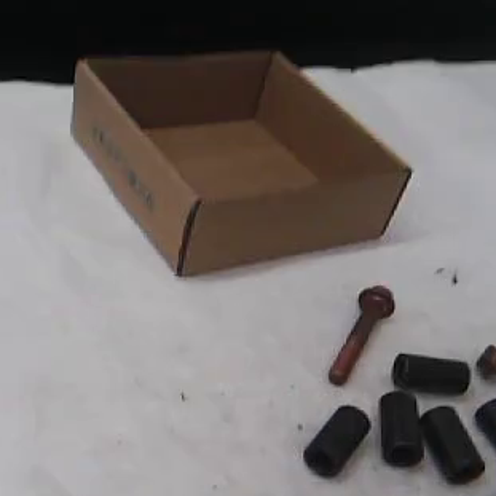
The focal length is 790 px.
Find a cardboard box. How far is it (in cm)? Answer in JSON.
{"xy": [222, 150], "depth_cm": 50.2}
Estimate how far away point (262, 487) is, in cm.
31.9
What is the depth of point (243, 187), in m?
0.476
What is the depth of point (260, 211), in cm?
39.4
